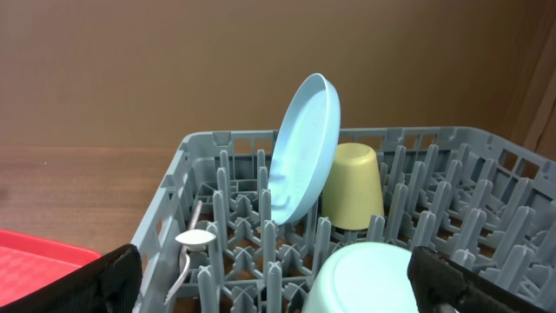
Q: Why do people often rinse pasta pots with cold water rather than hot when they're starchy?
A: Hot water can make starch stickier
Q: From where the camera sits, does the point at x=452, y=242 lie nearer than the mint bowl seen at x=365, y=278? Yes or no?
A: no
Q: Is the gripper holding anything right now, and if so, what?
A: Nothing, as far as I can see
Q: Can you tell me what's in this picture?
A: A grey plastic dish rack with upright prongs holds a pale blue dish standing on edge, a yellowish cup, a rounded mint-green item and a small white utensil, with a brown surface behind it and part of a red object at the left.
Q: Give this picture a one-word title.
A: Dishrack
